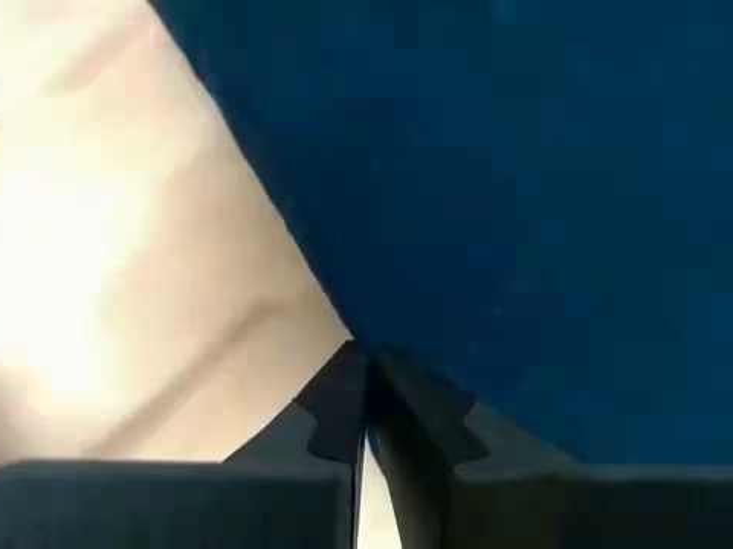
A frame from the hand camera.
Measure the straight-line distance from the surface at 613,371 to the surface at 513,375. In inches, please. 1.2
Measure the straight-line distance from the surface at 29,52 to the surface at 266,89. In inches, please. 2.3
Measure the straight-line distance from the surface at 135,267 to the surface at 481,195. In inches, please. 3.7
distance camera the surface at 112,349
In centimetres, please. 12.5
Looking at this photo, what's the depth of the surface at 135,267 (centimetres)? 12.4
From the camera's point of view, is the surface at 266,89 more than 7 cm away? Yes.
